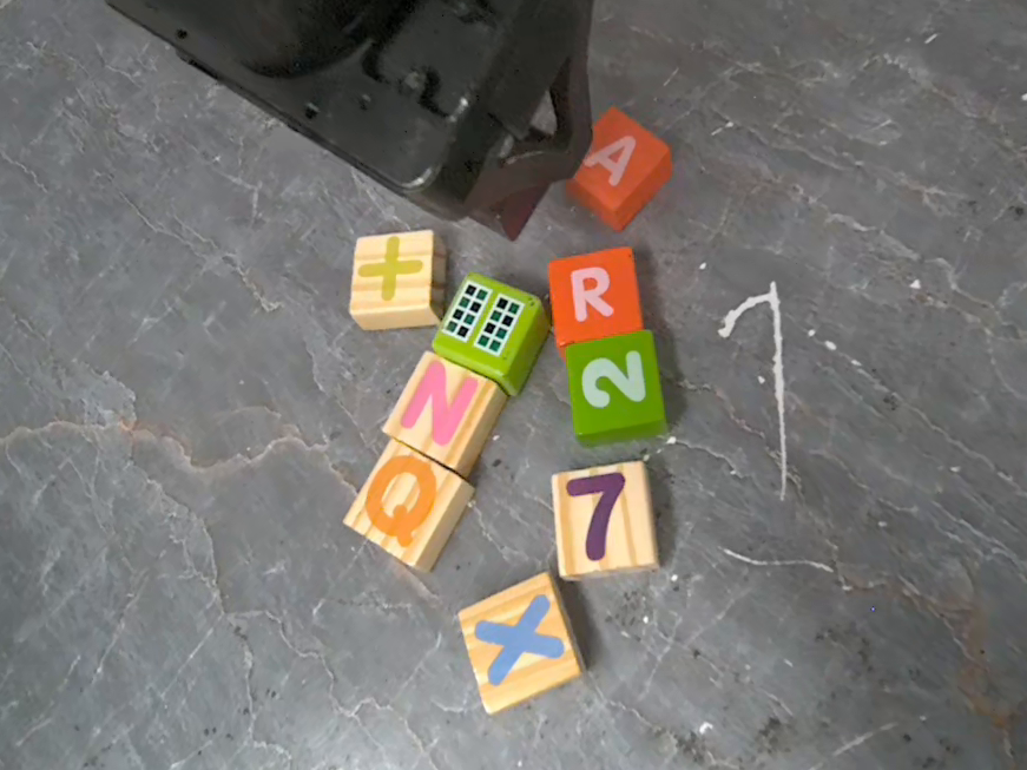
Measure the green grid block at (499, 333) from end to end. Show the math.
Actual size ≈ 3.3 cm
Edge pixels: (450, 309), (540, 354)
Size in pixels = √((540 − 450)² + (354 − 309)²) = 101 px
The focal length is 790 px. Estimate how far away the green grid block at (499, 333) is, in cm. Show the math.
Distance = focal length × actual size ÷ size in pixels = 790 × 3.3 ÷ 101 = 25.8 cm
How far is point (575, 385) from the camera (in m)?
0.254
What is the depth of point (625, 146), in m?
0.280
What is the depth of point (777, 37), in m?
0.303
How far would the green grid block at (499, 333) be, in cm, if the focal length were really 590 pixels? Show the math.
Distance = focal length × actual size ÷ size in pixels = 590 × 3.3 ÷ 101 = 19.3 cm
